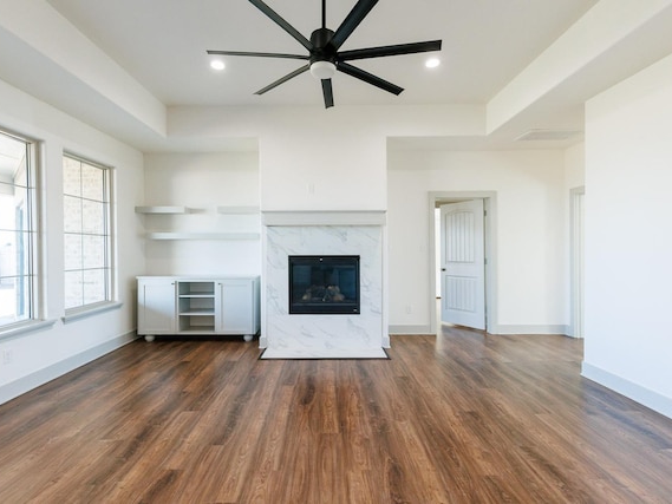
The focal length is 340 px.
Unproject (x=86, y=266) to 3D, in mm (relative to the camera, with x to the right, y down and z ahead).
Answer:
(-2962, 169, 3872)

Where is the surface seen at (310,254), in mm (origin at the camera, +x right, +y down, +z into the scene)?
(-332, 31, 4181)

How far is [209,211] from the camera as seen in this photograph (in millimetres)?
4794

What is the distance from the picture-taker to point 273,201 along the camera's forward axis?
4100 millimetres

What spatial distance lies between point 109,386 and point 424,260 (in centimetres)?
399

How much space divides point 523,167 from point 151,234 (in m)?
5.37

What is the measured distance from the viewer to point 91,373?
325 centimetres

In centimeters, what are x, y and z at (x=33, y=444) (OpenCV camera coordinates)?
(-193, 123, 206)

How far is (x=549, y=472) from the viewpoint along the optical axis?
1890mm

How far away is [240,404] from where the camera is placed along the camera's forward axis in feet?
8.68

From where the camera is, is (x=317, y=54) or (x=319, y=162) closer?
(x=317, y=54)

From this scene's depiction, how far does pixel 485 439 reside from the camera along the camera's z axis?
220 centimetres

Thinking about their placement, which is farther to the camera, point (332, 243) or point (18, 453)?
point (332, 243)

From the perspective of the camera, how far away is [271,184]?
4110 mm

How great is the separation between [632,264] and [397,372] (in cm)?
220

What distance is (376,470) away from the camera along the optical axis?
187cm

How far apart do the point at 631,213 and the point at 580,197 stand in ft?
7.06

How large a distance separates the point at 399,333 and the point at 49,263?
4.20 m

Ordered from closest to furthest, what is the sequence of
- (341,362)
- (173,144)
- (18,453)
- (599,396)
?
(18,453) < (599,396) < (341,362) < (173,144)

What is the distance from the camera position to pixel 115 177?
4.17 m

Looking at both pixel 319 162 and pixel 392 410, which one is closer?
pixel 392 410

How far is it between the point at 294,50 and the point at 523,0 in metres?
1.81

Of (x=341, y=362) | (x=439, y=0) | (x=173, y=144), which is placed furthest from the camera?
(x=173, y=144)
